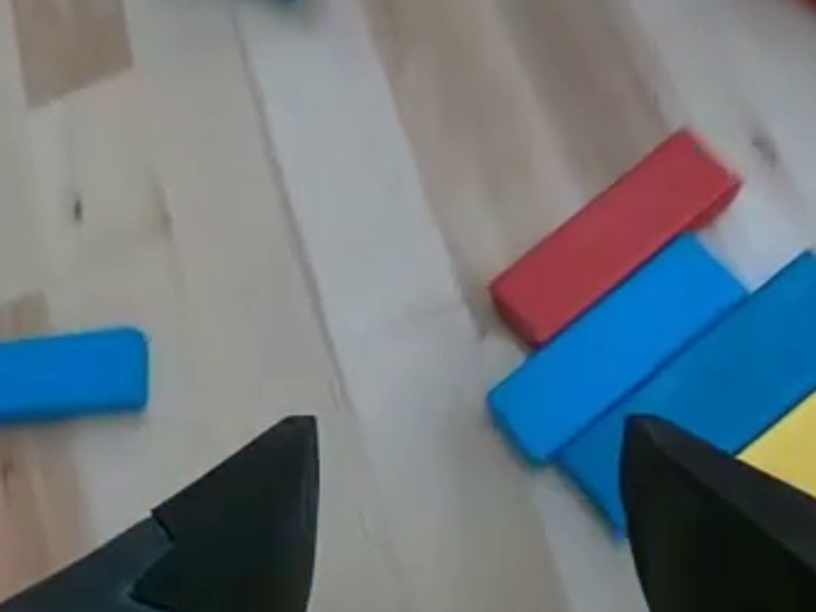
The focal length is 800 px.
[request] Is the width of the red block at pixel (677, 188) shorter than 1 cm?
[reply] no
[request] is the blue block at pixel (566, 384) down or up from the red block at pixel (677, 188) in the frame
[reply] down
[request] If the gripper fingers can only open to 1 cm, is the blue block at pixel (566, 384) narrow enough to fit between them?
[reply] no
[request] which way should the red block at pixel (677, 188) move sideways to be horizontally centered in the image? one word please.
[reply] left
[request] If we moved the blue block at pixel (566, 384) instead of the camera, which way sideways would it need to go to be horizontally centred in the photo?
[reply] left
